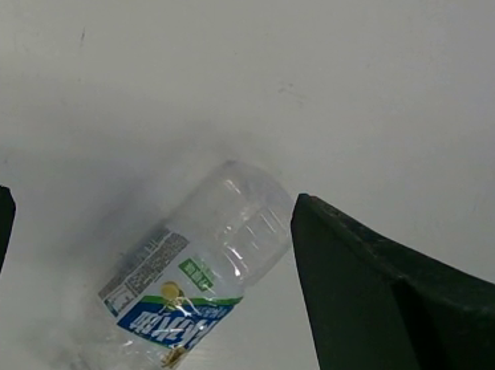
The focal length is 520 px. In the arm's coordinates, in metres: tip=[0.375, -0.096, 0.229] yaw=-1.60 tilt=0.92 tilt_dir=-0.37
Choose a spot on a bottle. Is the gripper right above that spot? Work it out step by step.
Bottle: pixel (187, 275)
Spot straight below the gripper: (34, 156)
Error right in the picture ≈ 0.083 m
Error up in the picture ≈ -0.072 m
Picture right, in the arm's axes = (cos(yaw), sin(yaw)) = (cos(-1.60), sin(-1.60)) = (-0.029, -1.000)
Picture up, in the arm's axes = (-sin(yaw), cos(yaw)) = (1.000, -0.029)
Move = error right · picture right + error up · picture up = 0.083 · (-0.029, -1.000) + (-0.072) · (1.000, -0.029) = (-0.074, -0.081) m
Target = tip + move = (0.375, -0.096) + (-0.074, -0.081) = (0.301, -0.177) m
Distance to move = √((-0.074)² + (-0.081)²) = 0.110 m
Lined up (within 0.02 m)? 0.110 ≥ 0.02, so no
